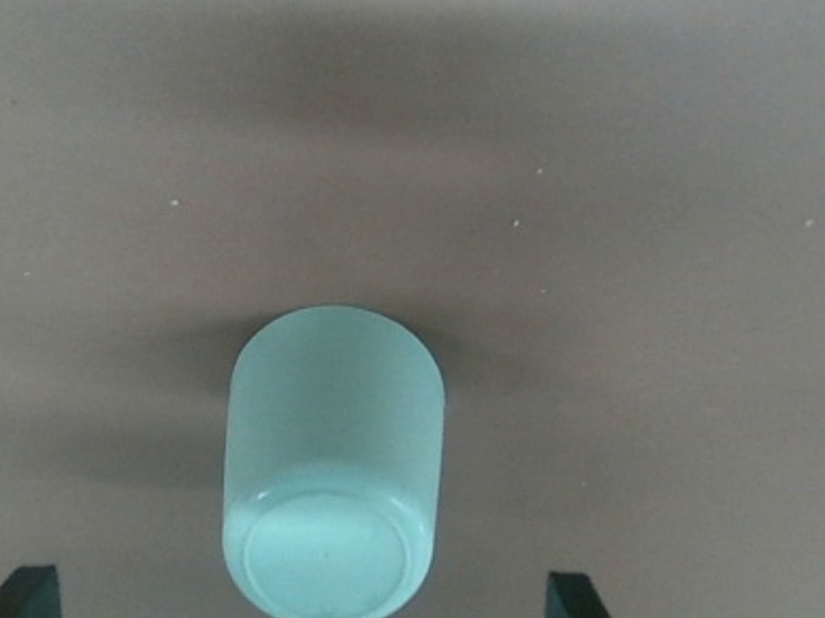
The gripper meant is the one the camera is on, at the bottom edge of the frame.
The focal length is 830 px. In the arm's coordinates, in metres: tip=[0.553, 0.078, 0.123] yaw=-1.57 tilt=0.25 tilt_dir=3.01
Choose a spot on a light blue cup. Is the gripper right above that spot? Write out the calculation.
Light blue cup: pixel (340, 395)
Going straight down, the gripper lands at: (331, 423)
Offset right in the image ≈ 0.002 m
Offset up in the image ≈ 0.000 m
Image right, in the arm's axes = (cos(yaw), sin(yaw)) = (cos(-1.57), sin(-1.57)) = (0.001, -1.000)
Image up, in the arm's axes = (-sin(yaw), cos(yaw)) = (1.000, 0.001)
Move = offset right · image right + offset up · image up = 0.002 · (0.001, -1.000) + 0.000 · (1.000, 0.001) = (0.000, -0.002) m
Target = tip + move = (0.553, 0.078) + (0.000, -0.002) = (0.553, 0.076) m
Length of the move = √(0.000² + (-0.002)²) = 0.002 m
Lined up (within 0.02 m)? 0.002 < 0.02, so yes
